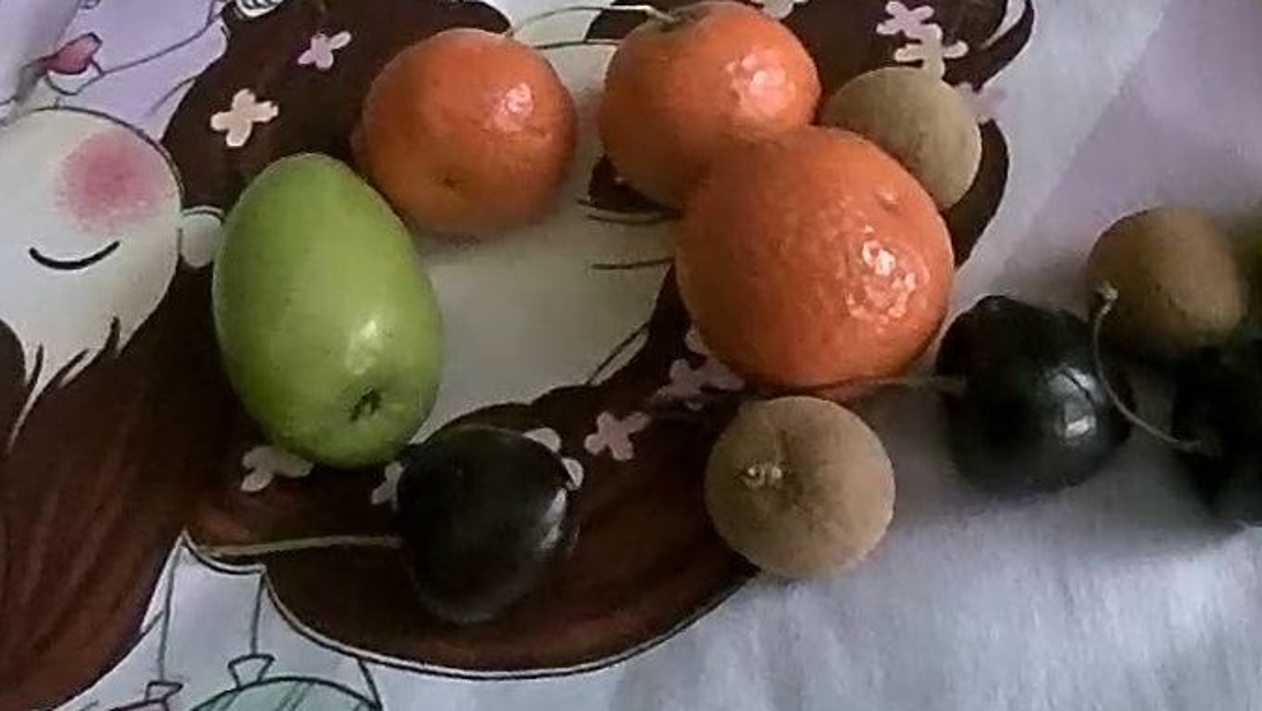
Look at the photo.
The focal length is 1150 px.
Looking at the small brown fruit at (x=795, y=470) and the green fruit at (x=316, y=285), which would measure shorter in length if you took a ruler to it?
small brown fruit
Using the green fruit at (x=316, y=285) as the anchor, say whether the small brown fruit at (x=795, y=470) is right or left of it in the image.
right
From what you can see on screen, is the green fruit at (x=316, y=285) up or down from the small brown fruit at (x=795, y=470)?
up
